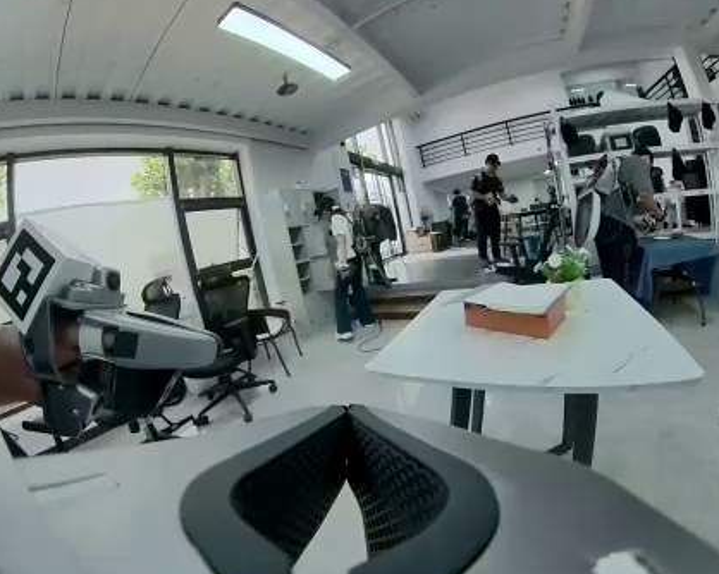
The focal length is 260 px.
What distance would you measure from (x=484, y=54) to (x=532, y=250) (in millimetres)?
3013

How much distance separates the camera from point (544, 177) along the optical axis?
7.478 m

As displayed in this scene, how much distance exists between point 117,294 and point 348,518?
1306 mm

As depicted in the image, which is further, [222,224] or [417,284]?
[417,284]

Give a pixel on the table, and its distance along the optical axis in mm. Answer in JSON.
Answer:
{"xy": [556, 353], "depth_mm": 481}

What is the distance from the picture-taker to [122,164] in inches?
79.58

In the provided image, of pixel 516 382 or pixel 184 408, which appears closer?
pixel 516 382

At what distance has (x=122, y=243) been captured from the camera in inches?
82.22

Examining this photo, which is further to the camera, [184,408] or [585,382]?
[184,408]

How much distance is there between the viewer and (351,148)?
4970 millimetres

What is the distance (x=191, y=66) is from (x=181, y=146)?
1.101 metres

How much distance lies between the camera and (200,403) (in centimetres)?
196.8

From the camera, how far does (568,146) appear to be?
6.174 feet

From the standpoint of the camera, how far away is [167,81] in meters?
1.666

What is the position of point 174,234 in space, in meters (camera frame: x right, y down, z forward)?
(-2.087, -0.588, 2.529)

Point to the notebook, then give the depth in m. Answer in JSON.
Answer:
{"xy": [516, 308], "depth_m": 0.546}

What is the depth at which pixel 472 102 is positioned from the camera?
5943 millimetres

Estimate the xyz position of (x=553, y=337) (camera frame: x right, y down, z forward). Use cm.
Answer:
(46.9, 12.5, 54.5)

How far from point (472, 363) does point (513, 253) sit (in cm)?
233.3
